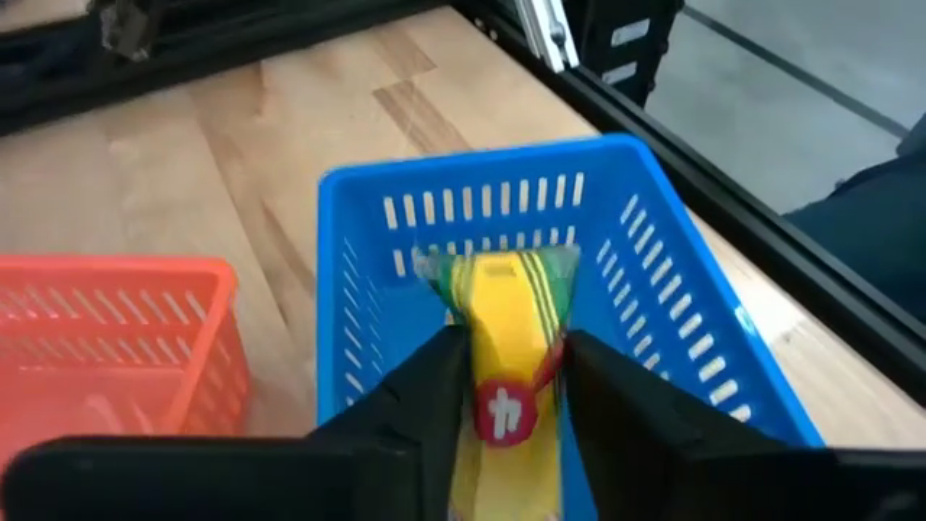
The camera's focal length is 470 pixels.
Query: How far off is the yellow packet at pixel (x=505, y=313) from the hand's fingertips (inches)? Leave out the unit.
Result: 0.7
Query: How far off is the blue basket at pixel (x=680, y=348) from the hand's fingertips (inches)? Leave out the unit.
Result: 2.6
